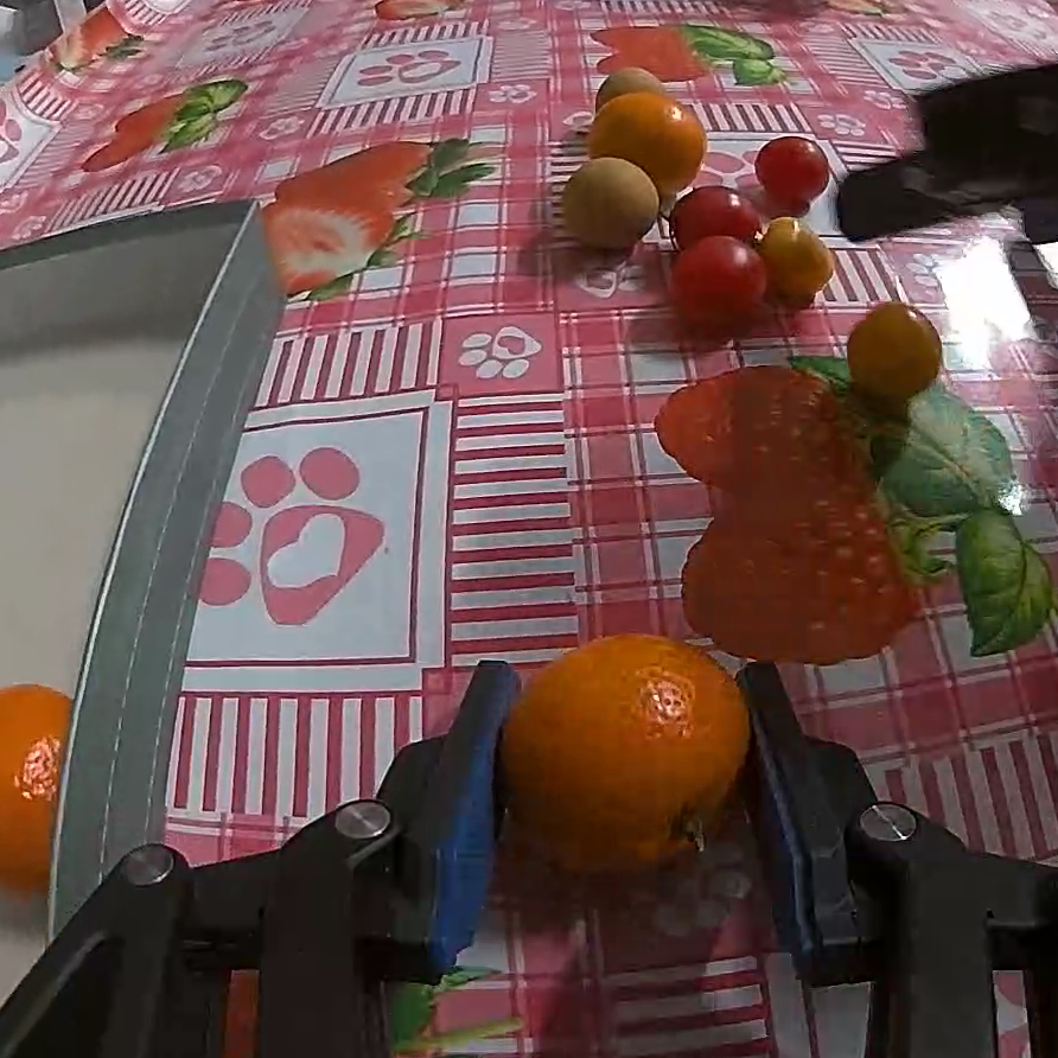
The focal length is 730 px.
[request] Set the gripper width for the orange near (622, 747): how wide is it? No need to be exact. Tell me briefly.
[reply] Edge to edge, the orange near (622, 747) spans 4 centimeters.
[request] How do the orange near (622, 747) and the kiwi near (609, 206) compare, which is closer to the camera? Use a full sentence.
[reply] Comparing how far the orange near (622, 747) and the kiwi near (609, 206) are from the camera, the nearer is the orange.
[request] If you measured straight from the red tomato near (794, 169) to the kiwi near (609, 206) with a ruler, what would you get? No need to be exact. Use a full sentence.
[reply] From the red tomato near (794, 169) to the kiwi near (609, 206) it is 6 centimeters.
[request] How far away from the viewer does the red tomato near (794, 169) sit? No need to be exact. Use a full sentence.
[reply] Along the camera's viewing axis, the red tomato near (794, 169) is 21 centimeters out.
